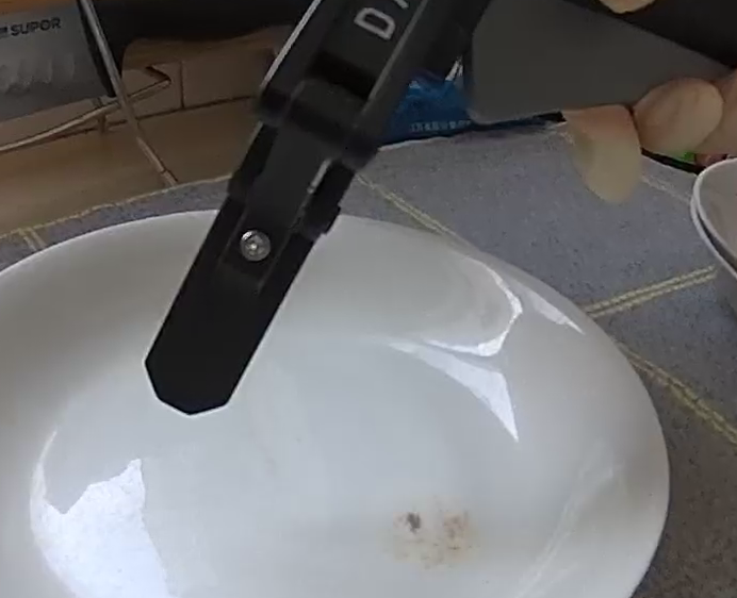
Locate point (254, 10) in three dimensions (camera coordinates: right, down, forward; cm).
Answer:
(-5.0, -13.9, 35.9)

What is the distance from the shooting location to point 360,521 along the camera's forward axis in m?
0.176

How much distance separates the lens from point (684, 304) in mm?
291

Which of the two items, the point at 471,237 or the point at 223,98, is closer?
the point at 471,237

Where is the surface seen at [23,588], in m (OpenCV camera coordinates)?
(-0.069, 0.057, 0.141)

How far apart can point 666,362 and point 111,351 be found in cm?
17.7

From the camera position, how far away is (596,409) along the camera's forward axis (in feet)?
0.604

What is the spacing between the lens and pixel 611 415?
7.07 inches

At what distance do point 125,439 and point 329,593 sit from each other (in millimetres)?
69

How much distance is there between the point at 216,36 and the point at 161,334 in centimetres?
24.9

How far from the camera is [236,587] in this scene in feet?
0.513

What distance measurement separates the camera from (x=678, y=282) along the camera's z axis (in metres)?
0.305

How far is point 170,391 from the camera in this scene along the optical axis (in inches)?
5.93

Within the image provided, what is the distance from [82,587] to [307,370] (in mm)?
93

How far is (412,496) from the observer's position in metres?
0.184

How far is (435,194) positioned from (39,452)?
221mm

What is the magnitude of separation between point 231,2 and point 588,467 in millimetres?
273

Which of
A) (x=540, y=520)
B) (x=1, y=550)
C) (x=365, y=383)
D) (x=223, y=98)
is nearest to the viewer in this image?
(x=1, y=550)

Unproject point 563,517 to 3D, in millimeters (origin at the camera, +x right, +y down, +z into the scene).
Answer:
(44, 47, 168)

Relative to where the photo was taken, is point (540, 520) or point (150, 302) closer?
point (540, 520)

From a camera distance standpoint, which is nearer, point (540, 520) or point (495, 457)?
point (540, 520)

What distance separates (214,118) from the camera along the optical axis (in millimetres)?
437

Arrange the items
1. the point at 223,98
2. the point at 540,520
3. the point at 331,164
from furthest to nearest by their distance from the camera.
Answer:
the point at 223,98
the point at 540,520
the point at 331,164
